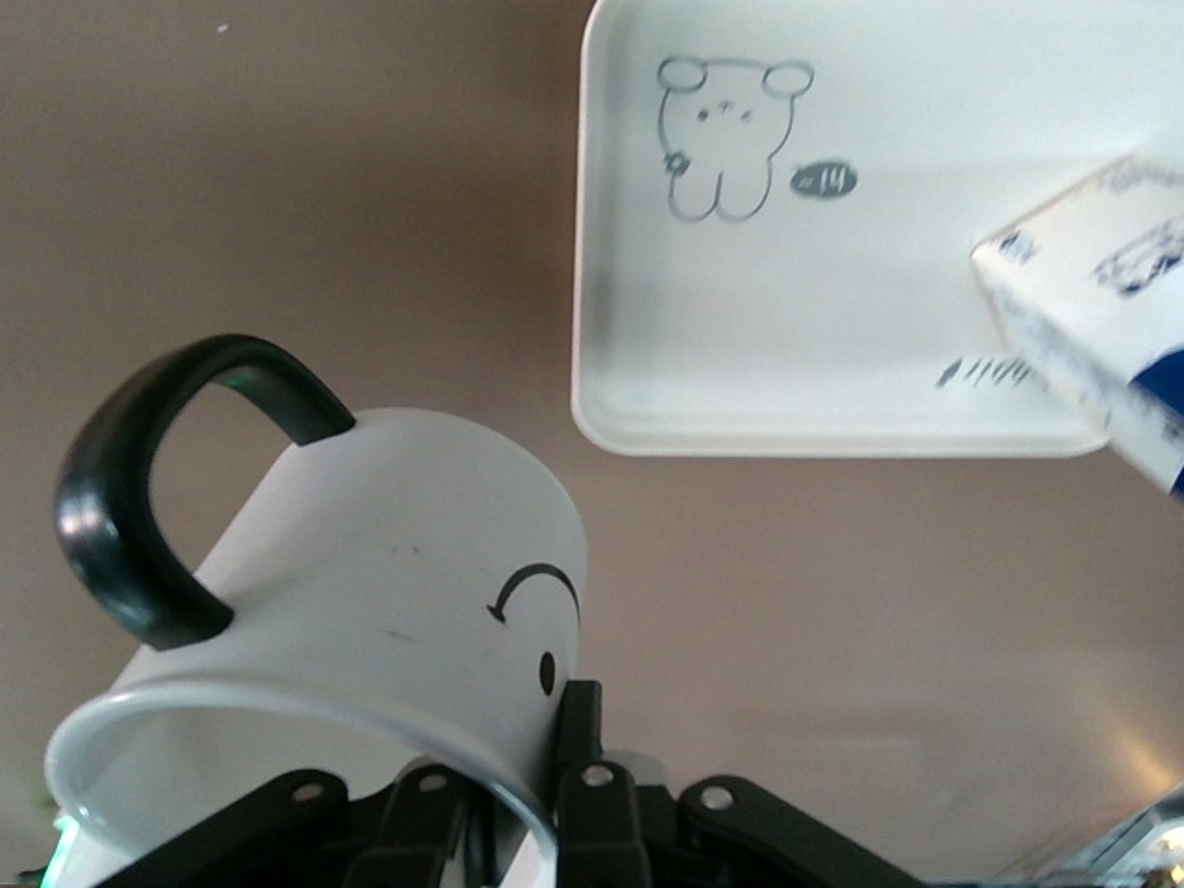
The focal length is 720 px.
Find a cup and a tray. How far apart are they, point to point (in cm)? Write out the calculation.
Cup: pixel (380, 618), depth ≈ 12.3 cm
Tray: pixel (800, 165), depth ≈ 29.2 cm
Offset across the image ≈ 18.9 cm
Depth offset = 29.2 − 12.3 = 16.9 cm
Straight-line distance = √(offset across the image² + depth offset²) = √(18.9² + 16.9²) = 25.4 cm
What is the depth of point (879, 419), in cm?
37.9
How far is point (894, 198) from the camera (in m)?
0.304
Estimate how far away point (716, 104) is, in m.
0.276
